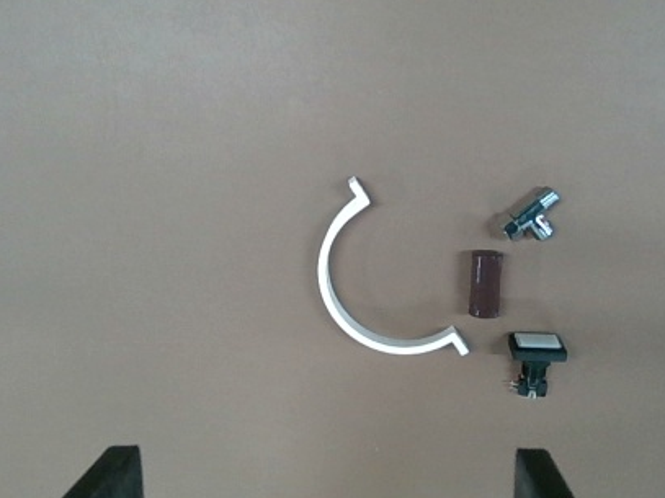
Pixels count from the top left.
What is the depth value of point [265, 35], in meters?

0.584

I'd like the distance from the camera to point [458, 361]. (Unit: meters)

0.628

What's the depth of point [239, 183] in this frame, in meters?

0.614

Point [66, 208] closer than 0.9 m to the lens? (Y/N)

Y

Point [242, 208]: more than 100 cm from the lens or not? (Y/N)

N

